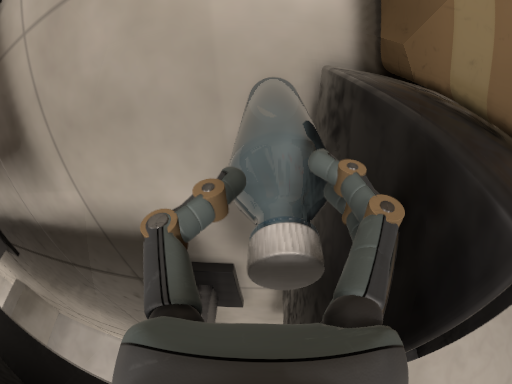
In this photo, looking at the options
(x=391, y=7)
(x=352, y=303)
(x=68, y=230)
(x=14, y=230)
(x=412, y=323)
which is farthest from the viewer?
(x=14, y=230)

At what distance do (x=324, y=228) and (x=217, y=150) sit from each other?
0.204m

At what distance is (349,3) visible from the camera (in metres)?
0.191

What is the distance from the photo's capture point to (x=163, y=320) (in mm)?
44

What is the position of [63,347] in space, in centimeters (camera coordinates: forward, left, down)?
(167.0, 278.1, 224.7)

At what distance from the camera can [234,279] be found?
0.544 meters

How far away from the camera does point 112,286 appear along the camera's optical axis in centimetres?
75.9

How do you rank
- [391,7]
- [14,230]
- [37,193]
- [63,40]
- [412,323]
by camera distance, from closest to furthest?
[412,323] → [391,7] → [63,40] → [37,193] → [14,230]

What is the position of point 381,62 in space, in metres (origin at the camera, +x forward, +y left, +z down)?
(0.238, -0.180, -0.185)

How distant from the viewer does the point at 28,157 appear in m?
0.349

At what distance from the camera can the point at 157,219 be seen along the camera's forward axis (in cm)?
8.1

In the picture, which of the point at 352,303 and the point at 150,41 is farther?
the point at 150,41

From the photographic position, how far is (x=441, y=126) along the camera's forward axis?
0.074m

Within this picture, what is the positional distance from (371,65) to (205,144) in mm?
282

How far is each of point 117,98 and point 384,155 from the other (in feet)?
1.217

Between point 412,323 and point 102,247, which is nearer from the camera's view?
point 412,323

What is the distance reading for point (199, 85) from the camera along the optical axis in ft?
0.910

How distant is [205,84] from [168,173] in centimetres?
17.7

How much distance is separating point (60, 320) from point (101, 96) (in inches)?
154.91

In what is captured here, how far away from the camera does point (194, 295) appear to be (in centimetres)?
6.1

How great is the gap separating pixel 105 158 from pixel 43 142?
0.675 ft

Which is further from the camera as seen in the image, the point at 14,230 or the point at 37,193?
the point at 14,230

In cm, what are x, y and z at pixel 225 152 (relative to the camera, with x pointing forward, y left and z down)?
(34.6, 4.9, -6.4)
